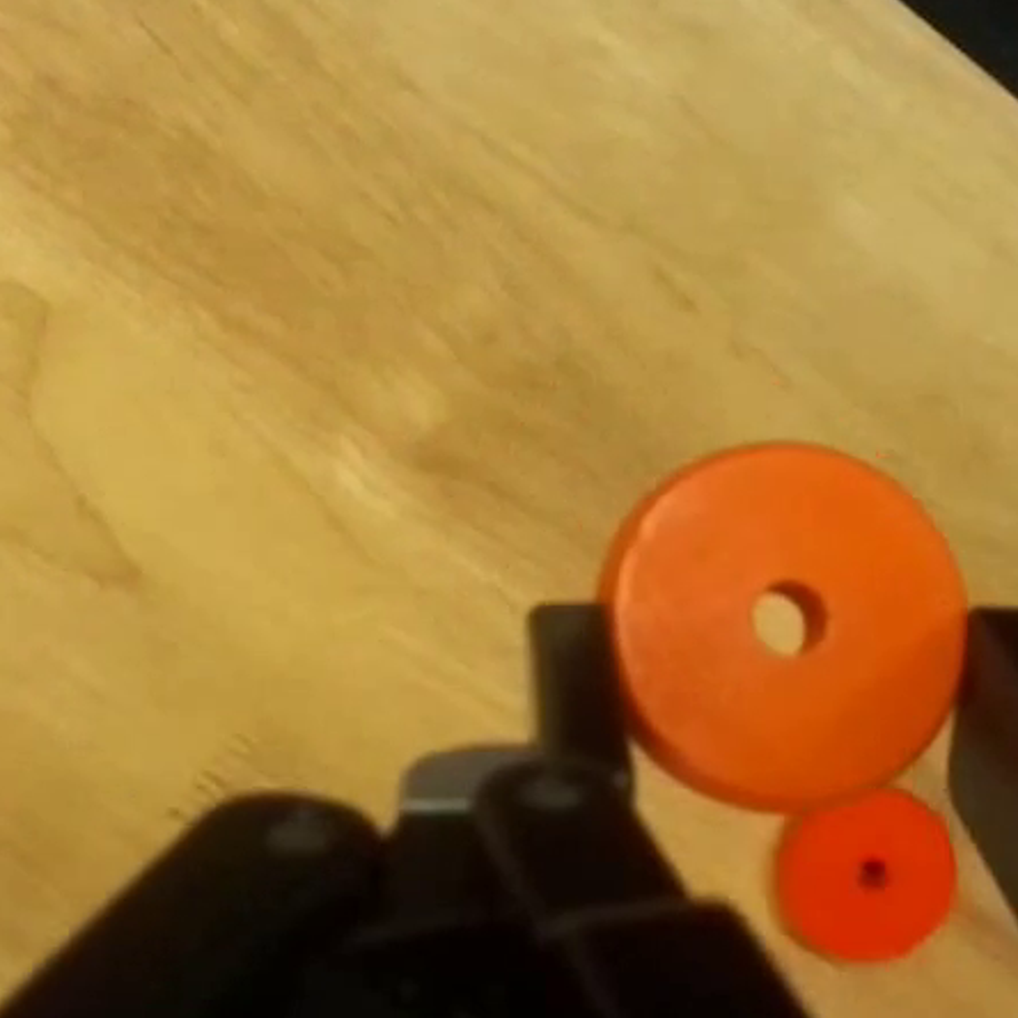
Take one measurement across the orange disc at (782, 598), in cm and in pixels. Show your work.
True size: about 3.5 cm
Edge pixels: (744, 445), (834, 803)
Size in the image = sqrt((834 - 744)^2 + (803 - 445)^2) = 369 px
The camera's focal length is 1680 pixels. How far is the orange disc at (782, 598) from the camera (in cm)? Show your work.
Distance = focal length * true size / size in the image = 1680 * 3.5 / 369 = 15.9 cm
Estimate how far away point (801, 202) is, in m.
0.345
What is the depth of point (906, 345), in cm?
34.9
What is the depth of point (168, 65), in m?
0.328
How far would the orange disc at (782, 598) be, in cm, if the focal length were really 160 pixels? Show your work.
Distance = focal length * true size / size in the image = 160 * 3.5 / 369 = 1.5 cm
